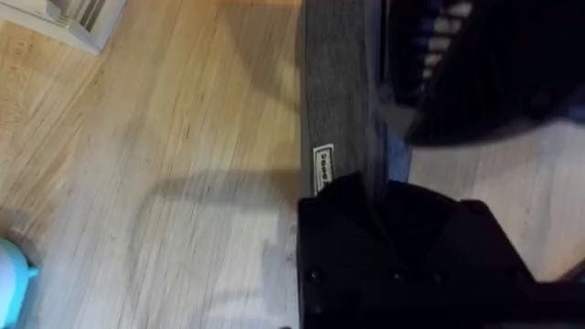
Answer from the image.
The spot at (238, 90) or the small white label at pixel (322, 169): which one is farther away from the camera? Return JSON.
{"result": "spot at (238, 90)"}
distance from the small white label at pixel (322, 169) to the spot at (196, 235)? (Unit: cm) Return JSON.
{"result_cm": 11.8}
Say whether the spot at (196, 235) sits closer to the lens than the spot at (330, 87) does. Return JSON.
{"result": false}
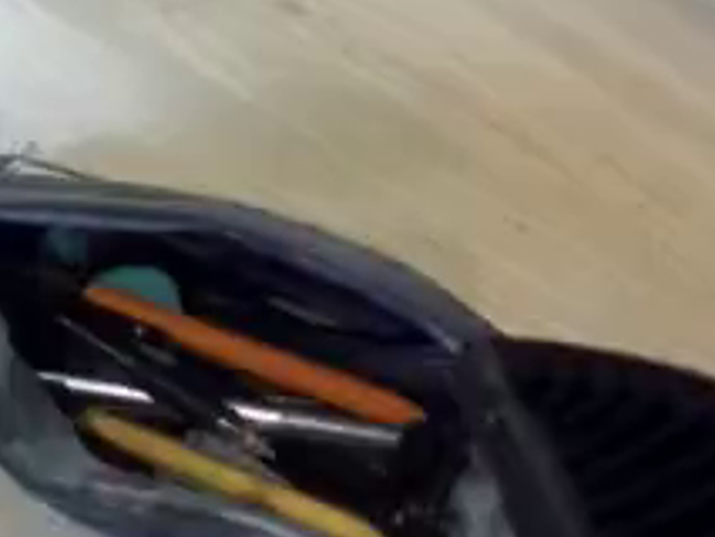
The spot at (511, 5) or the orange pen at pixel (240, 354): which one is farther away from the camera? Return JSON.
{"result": "spot at (511, 5)"}
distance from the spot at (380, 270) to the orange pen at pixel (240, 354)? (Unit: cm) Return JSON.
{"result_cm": 5.7}
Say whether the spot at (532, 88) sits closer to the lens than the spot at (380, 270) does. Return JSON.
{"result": false}
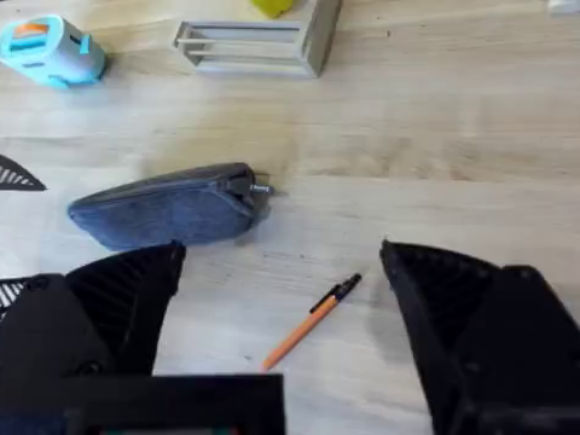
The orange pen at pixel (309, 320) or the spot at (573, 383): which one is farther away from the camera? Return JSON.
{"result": "orange pen at pixel (309, 320)"}
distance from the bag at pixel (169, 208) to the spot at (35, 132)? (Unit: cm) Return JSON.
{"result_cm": 37.4}
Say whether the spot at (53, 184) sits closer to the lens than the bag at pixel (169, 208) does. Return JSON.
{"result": false}
